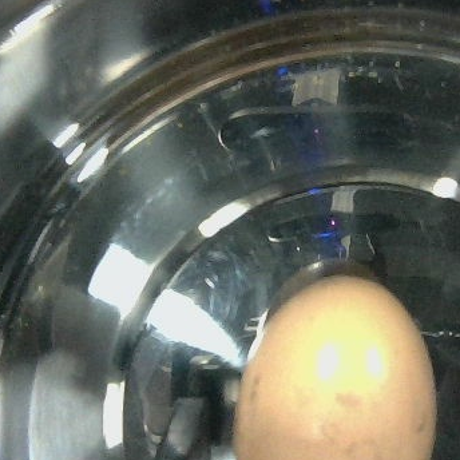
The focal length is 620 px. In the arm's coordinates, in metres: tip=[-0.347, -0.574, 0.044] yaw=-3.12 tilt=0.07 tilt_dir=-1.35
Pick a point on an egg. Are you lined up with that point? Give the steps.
Egg: pixel (337, 407)
Where the gripper would land: (343, 424)
Gap right in the image ~ -0.003 m
Gap up in the image ~ 0.019 m
Image right, in the arm's axes = (cos(yaw), sin(yaw)) = (cos(-3.12), sin(-3.12)) = (-1.000, -0.022)
Image up, in the arm's axes = (-sin(yaw), cos(yaw)) = (0.022, -1.000)
Move = gap right * image right + gap up * image up = -0.003 * (-1.000, -0.022) + 0.019 * (0.022, -1.000) = (0.003, -0.019) m
Goal = tip + move = (-0.347, -0.574) + (0.003, -0.019) = (-0.344, -0.593) m
Distance to move = sqrt(0.003**2 + (-0.019)**2) = 0.019 m
Lined up (within 0.02 m)? 0.019 < 0.02, so yes
